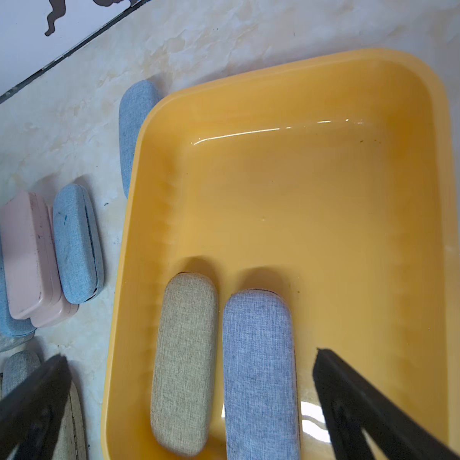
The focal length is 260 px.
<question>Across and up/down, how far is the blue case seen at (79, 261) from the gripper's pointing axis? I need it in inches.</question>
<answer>left 6 inches / down 4 inches</answer>
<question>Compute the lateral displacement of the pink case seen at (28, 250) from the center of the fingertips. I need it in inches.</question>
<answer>left 9 inches</answer>
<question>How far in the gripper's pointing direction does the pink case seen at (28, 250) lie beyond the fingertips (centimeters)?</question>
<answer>24 centimeters</answer>
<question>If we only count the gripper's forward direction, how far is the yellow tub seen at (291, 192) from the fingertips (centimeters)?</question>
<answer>19 centimeters</answer>
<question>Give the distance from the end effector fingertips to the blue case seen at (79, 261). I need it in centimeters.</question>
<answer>29 centimeters</answer>
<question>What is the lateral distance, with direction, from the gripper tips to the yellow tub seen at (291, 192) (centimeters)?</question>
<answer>right 10 centimeters</answer>
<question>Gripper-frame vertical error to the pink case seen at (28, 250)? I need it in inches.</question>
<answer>down 4 inches</answer>
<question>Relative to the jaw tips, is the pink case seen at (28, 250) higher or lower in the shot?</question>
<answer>higher</answer>
